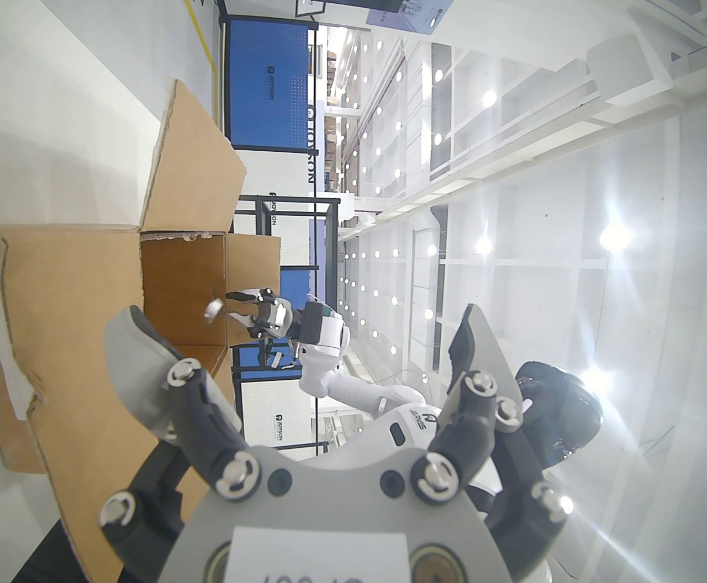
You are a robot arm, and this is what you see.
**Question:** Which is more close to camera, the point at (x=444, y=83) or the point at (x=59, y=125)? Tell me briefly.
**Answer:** Going with the point at (x=59, y=125).

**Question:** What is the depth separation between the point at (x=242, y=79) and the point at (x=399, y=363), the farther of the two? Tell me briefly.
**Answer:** Close to 3.99 meters.

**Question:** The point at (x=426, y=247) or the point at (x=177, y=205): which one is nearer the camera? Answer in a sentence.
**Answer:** Pretty sure it's the point at (x=177, y=205).

